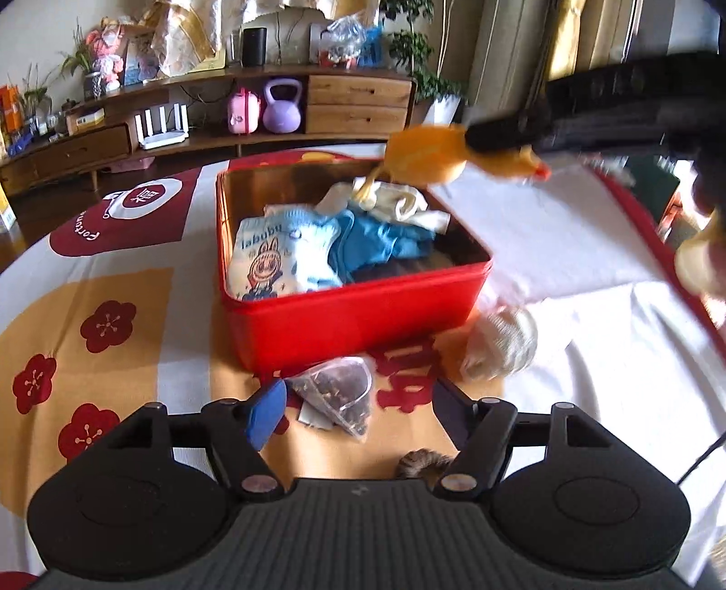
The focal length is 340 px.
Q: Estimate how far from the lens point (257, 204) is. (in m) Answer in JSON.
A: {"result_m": 0.315}
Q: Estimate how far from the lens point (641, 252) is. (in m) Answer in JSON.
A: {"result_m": 0.395}
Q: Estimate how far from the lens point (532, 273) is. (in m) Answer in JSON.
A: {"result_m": 0.325}
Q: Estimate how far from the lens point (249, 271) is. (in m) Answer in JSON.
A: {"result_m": 0.241}
